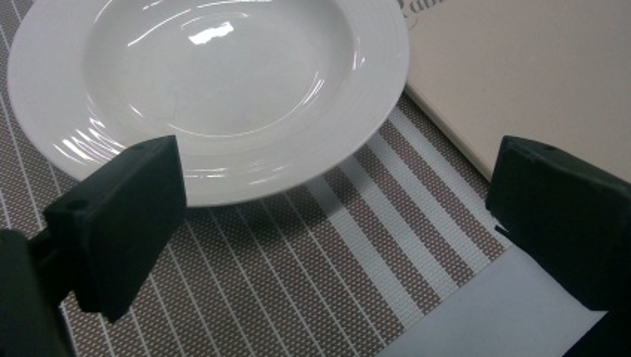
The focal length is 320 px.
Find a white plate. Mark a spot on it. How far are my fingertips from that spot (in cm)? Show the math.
Where the fingertips would meet: pixel (329, 164), depth ≈ 10.8 cm
White plate: pixel (265, 78), depth ≈ 20.4 cm
Ahead = object depth − fingertip depth = 20.4 − 10.8 = 9.6 cm
Right of the fingertips ≈ -3.6 cm
Down from the fingertips ≈ -5.9 cm
Straight-line distance = √(ahead² + right² + down²) = √(9.6² + (-3.6)² + (-5.9)²) = 11.8 cm
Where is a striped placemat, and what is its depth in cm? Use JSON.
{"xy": [298, 272], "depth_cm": 15.7}
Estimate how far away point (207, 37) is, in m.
0.217
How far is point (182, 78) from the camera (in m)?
0.202
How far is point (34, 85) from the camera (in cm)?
16.5
